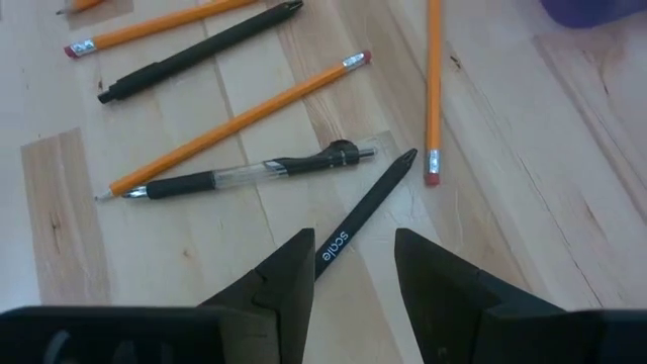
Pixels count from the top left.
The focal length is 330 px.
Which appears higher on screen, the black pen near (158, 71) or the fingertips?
The black pen near (158, 71).
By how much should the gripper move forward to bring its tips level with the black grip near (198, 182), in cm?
7.7 cm.
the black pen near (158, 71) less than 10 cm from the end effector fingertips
No.
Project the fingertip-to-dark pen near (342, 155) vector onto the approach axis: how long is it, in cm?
8.5 cm.
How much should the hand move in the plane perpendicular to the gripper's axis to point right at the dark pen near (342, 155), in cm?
0.1 cm left, 0.6 cm up.
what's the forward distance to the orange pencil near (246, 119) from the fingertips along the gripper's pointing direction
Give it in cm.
10.3 cm.
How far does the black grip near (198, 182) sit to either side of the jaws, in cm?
8.2 cm left.
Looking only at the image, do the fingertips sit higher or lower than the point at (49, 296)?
Higher.
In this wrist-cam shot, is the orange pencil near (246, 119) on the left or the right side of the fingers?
Left.
